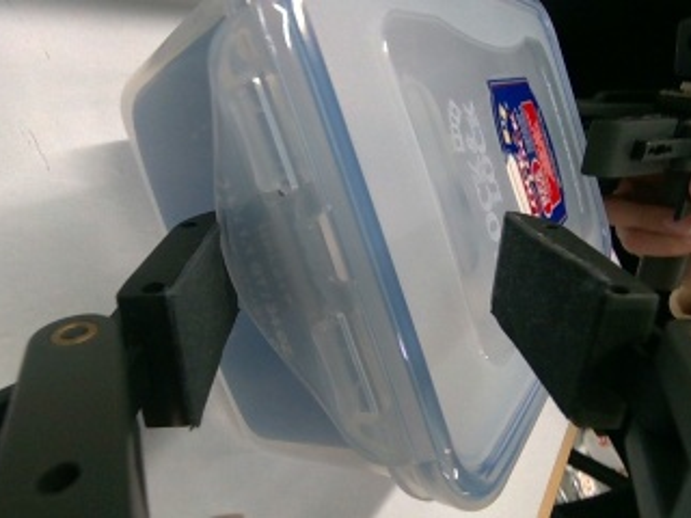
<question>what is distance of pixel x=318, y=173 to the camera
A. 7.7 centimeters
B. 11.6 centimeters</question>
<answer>A</answer>
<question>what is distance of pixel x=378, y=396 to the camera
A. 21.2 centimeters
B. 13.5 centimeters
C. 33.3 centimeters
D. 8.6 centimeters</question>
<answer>D</answer>
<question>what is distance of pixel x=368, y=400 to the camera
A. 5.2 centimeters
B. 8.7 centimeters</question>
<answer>B</answer>
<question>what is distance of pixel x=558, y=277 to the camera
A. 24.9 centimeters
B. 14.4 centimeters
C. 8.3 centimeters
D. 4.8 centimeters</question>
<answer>C</answer>
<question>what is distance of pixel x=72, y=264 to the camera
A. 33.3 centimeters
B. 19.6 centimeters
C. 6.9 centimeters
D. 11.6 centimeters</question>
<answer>D</answer>
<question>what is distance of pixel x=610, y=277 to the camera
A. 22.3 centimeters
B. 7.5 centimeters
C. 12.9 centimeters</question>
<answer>B</answer>
